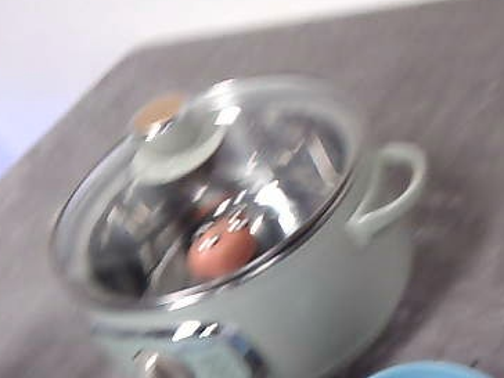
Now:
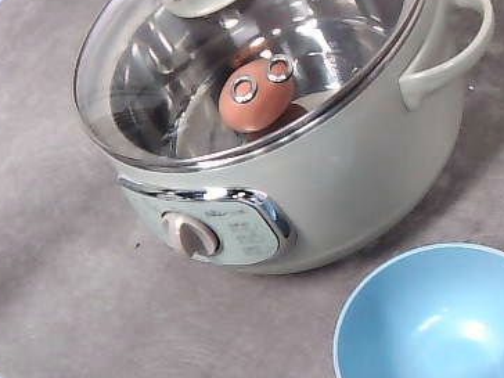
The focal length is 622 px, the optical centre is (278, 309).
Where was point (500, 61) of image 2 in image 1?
[441, 210]
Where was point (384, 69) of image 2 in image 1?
[332, 215]
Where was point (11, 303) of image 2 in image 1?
out of view
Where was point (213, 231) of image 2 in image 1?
[187, 367]
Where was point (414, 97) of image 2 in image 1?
[363, 237]
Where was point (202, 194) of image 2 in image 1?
[175, 330]
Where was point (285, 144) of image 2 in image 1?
[250, 280]
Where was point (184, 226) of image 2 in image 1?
[158, 363]
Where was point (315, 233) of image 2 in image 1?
[284, 364]
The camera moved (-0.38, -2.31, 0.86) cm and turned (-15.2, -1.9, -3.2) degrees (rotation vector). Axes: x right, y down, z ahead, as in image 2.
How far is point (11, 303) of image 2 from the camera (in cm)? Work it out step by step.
In image 1: out of view, so can't triangulate
Depth ≈ 55.3 cm
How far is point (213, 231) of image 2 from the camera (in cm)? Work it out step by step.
In image 1: (187, 367)
Lens distortion: small
With the camera's turn undone = (187, 367) rotated by (15.2, 1.9, 3.2) degrees = (209, 196)
Disparity in y = 196 - 231 = -35 px
Pixels from centre = 196 - 309 = -113 px
Depth = (focal length · move down - pixels from centre · move ahead) / disparity = (622 · (-2.31) - (-113) · 0.86) / (-35) = (-1436.82 - (-97.18)) / (-35) = -1339.64 / (-35) = 38.3 cm
